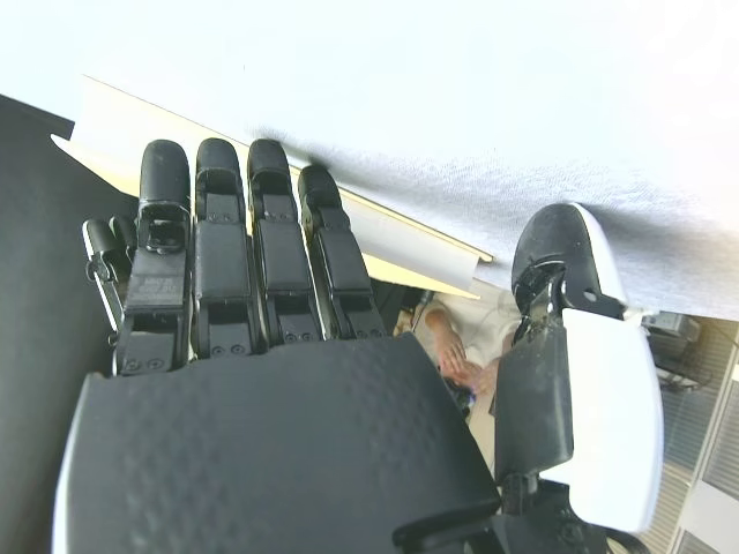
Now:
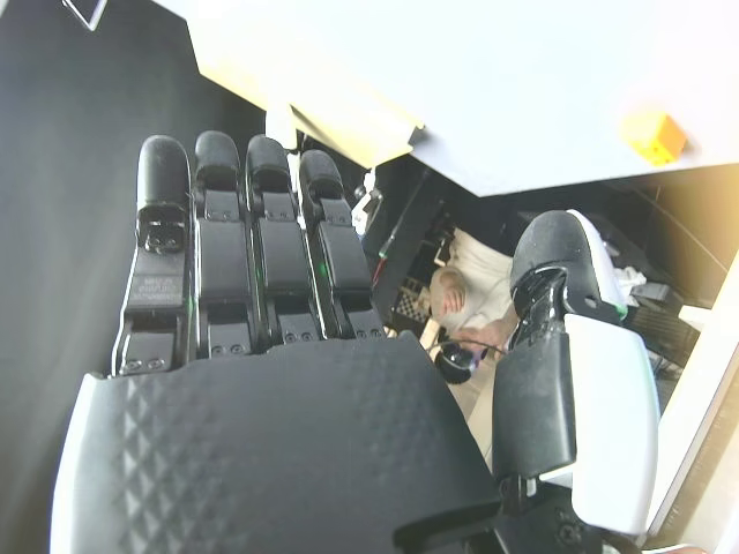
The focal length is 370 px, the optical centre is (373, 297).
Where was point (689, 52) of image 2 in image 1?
out of view
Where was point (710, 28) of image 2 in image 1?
out of view
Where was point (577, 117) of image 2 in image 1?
out of view
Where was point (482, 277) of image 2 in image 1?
[470, 310]
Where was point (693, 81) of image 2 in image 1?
out of view
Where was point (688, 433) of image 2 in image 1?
out of view
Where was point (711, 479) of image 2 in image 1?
out of view
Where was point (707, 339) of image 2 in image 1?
out of view
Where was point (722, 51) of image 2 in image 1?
out of view
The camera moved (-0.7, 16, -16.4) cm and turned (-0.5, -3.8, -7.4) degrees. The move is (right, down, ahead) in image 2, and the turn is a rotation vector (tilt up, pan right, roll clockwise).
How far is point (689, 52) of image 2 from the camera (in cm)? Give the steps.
Same point in image 1: out of view, so can't triangulate
Estimated depth ≈ 18.0 cm
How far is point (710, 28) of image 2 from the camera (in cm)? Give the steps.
Same point in image 1: out of view, so can't triangulate
Estimated depth ≈ 16.3 cm
